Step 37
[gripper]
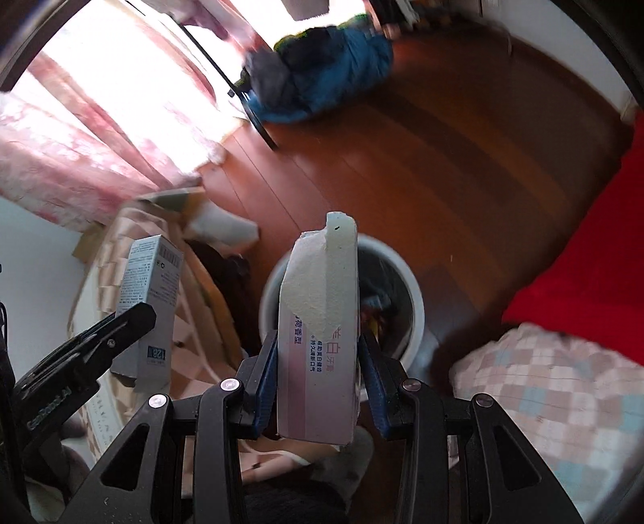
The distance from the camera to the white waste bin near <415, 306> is 12.2 inches.
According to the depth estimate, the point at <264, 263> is 30.0 inches from the camera.
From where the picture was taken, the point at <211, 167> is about 40.8 inches away.
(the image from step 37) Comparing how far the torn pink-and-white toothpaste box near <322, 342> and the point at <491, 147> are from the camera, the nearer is the torn pink-and-white toothpaste box near <322, 342>.
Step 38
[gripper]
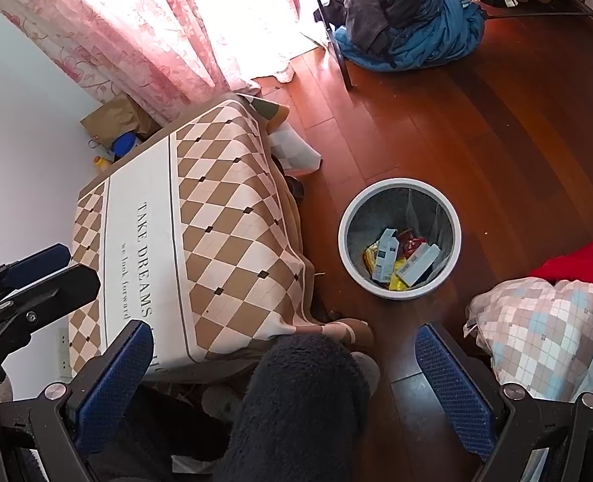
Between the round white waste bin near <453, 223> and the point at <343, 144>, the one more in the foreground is the round white waste bin near <453, 223>.
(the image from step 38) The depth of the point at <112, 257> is 25.2 inches.
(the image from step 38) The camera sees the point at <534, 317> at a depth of 12.1 inches.
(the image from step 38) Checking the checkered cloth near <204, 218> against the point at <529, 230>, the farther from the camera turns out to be the point at <529, 230>.
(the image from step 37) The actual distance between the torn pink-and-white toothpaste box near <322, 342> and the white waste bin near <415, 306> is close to 9.6 inches.
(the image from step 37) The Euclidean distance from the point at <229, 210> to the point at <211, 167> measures 13.7 inches.
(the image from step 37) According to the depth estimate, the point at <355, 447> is 18.8 inches from the camera.
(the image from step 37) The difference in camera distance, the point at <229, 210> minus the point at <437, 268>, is 12.8 inches.
